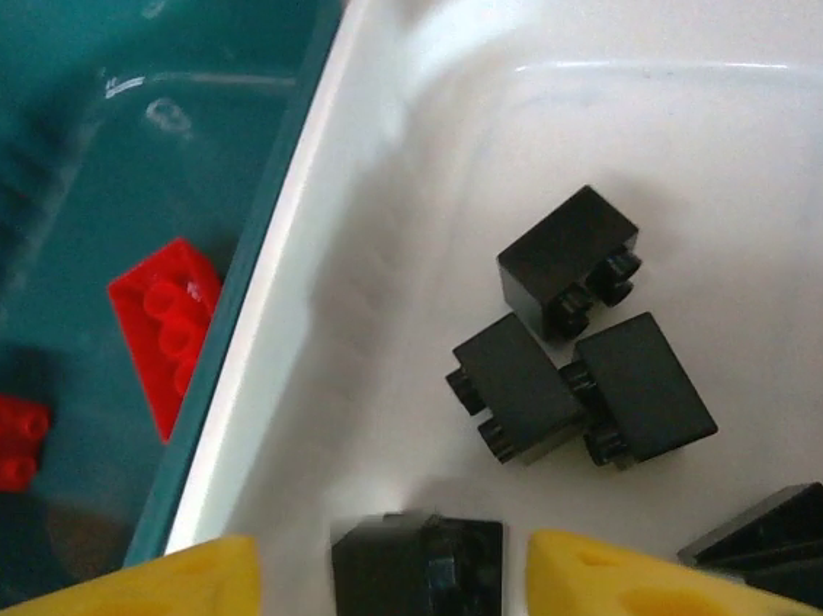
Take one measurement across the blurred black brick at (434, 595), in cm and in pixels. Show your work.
Real span ≈ 4.1 cm
Endpoints: (336, 605), (503, 589)
Span in the image = √((503 − 336)² + (605 − 589)²) = 168 px
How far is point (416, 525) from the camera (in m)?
0.138
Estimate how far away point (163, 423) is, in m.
0.177
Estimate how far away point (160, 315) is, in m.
0.189
